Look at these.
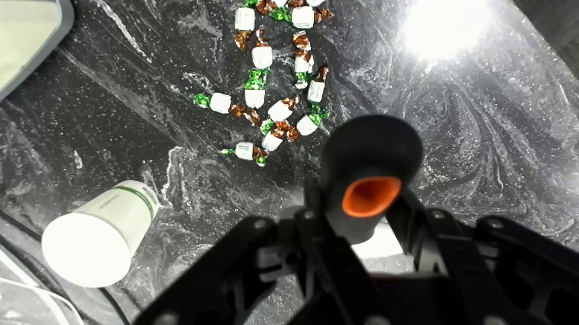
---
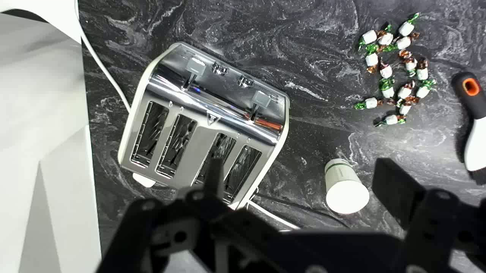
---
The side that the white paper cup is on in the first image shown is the left.
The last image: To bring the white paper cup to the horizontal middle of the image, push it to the left.
